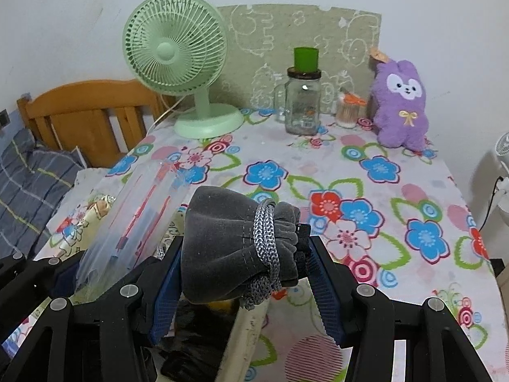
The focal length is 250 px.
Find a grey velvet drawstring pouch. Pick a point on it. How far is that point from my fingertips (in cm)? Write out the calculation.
Where the fingertips would meet: pixel (248, 247), depth ≈ 12.9 cm
Grey velvet drawstring pouch: pixel (233, 244), depth ≈ 10.0 cm
Forward = object depth − fingertip depth = 10.0 − 12.9 = -2.9 cm
Right of the fingertips ≈ -0.6 cm
Down from the fingertips ≈ -0.9 cm
Distance = √(forward² + right² + down²) = √((-2.9)² + (-0.6)² + (-0.9)²) = 3.1 cm
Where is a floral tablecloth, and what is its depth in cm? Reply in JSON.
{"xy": [370, 224], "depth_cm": 32.5}
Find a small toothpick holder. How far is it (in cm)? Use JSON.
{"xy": [347, 110], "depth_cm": 53.5}
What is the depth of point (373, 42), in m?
0.488
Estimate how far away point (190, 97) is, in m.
0.705
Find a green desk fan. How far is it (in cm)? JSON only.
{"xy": [184, 61], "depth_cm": 41.0}
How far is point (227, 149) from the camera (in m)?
0.509
